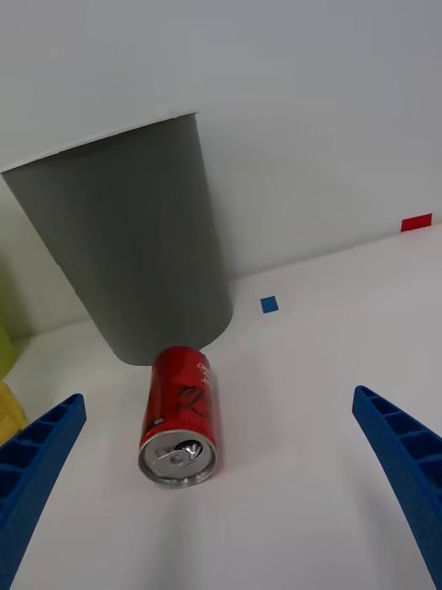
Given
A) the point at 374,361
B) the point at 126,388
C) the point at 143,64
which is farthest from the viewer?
the point at 143,64

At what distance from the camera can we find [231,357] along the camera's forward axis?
0.37 m

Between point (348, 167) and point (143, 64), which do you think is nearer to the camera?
point (143, 64)

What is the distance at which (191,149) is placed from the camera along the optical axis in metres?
0.34

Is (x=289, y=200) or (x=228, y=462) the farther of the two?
(x=289, y=200)

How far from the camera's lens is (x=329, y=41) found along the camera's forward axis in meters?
0.41

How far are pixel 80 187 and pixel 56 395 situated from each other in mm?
233

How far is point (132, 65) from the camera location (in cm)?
41.3

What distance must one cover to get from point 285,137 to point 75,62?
26.3 cm

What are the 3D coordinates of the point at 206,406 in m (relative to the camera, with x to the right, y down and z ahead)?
(-0.009, 0.080, 0.263)

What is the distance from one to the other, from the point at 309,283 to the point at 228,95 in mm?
252

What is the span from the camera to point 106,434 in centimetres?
32.0

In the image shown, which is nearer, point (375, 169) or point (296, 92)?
point (296, 92)

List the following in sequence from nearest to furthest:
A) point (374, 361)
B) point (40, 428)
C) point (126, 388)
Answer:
point (40, 428), point (374, 361), point (126, 388)

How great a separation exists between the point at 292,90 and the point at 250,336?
0.991ft

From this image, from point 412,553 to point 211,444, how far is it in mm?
122

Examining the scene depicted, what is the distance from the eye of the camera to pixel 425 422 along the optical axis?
9.66 inches

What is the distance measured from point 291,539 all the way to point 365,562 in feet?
0.13

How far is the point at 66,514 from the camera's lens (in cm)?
25.7

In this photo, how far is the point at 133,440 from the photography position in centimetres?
30.5

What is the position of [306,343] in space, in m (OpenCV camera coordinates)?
(0.086, 0.047, 0.360)

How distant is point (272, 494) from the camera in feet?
0.75

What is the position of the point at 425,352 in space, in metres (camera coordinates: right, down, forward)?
(0.175, 0.048, 0.304)
